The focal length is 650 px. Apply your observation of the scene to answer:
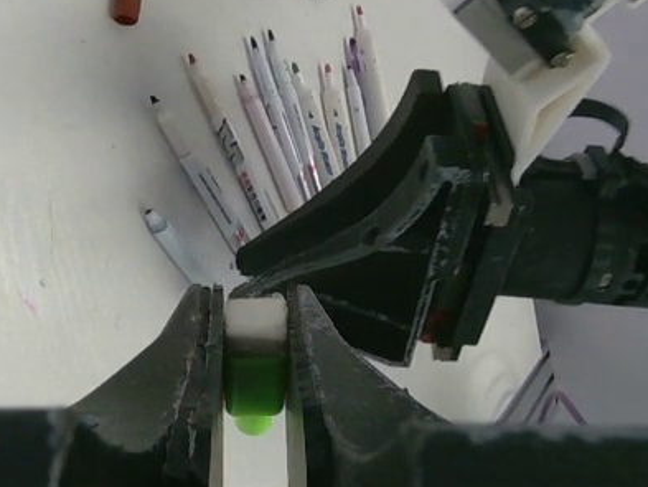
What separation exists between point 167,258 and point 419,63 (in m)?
0.348

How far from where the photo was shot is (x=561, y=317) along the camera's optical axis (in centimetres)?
80.7

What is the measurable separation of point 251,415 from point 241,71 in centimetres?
25.8

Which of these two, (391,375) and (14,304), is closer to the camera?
(14,304)

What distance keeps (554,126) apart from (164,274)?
172 millimetres

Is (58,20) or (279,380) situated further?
(58,20)

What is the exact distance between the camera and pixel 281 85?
372mm

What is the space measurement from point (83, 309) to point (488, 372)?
464 millimetres

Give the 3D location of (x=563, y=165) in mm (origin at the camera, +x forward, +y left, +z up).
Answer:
(255, -91, 30)

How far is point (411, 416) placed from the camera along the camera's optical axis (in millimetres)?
78

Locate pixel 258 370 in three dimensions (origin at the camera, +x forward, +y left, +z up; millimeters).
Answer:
(121, 12, -24)

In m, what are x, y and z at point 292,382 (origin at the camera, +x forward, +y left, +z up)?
(0.111, 0.006, -0.024)

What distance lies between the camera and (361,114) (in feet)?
1.464

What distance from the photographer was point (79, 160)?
0.254 meters

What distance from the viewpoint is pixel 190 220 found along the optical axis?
306 millimetres

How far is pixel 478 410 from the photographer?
0.600m

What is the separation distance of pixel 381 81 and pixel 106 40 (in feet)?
0.797

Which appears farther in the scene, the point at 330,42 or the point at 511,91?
the point at 330,42

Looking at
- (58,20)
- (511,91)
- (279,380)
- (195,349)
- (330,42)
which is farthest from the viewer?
(330,42)

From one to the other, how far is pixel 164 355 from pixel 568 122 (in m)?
0.725

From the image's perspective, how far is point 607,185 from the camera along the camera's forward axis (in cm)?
25.0

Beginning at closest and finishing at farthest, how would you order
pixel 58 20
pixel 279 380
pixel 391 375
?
pixel 279 380, pixel 58 20, pixel 391 375

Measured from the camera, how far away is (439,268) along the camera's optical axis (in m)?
0.241
